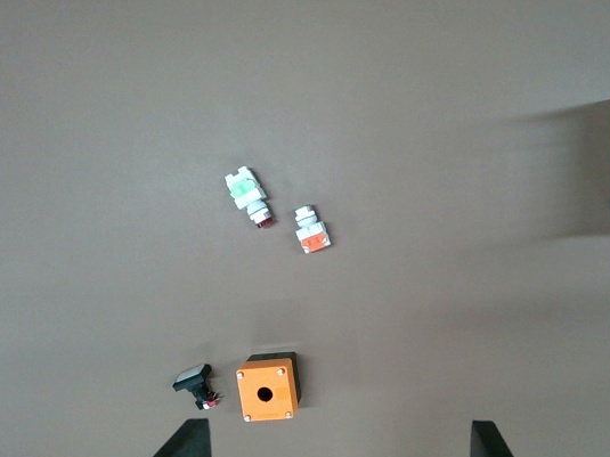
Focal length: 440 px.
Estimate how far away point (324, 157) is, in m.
0.614
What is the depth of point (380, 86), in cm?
59.6
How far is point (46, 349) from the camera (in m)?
0.677
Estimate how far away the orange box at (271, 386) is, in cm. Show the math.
Physical size ≈ 8.3 cm
Edges: (238, 390), (298, 383)
Size in the image = sqrt((298 - 238)^2 + (390 - 383)^2) = 60 px
Distance from the camera = focal length * physical size / size in the image = 440 * 8.3 / 60 = 60.9 cm
